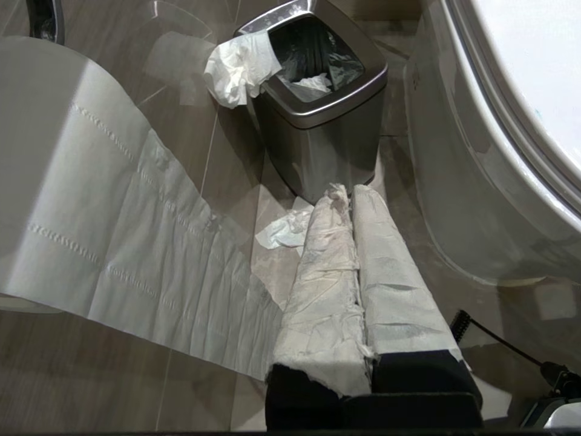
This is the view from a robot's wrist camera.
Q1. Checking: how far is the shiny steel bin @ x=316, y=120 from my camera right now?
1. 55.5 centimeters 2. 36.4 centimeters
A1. 1.

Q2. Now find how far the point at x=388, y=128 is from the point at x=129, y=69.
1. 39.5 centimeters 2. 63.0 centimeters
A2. 2.

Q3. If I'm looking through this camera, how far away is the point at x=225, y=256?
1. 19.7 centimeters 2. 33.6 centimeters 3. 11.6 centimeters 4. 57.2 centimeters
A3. 2.

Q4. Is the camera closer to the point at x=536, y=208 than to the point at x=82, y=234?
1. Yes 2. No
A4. 2.

